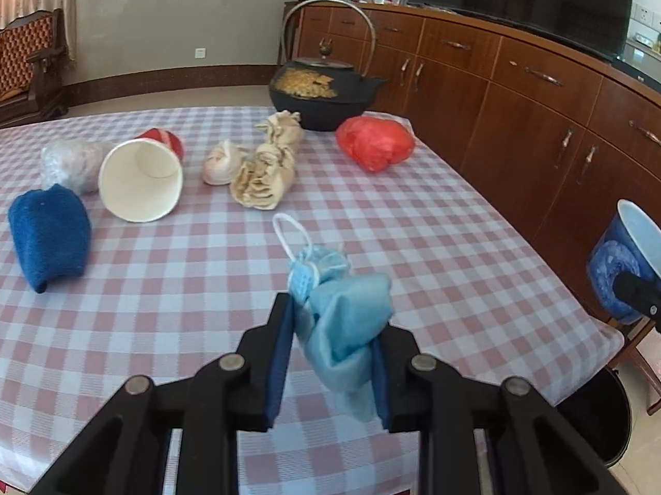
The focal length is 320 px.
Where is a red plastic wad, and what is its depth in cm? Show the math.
Position in the image: (374, 142)
Endpoints: (350, 117), (399, 163)
Span in the image = sqrt((399 - 350)**2 + (163 - 117)**2) = 67 px
Physical span ~ 7.1 cm
Depth = focal length * physical span / span in the image = 320 * 7.1 / 67 = 33.9 cm
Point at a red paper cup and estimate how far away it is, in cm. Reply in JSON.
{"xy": [142, 181], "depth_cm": 21.5}
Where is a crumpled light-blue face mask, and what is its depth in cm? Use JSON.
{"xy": [343, 309], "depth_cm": 8.5}
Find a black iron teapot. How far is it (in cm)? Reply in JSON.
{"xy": [321, 91], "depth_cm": 37.4}
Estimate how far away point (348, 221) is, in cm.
26.4
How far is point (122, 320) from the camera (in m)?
0.151
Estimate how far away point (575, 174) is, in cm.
70.2
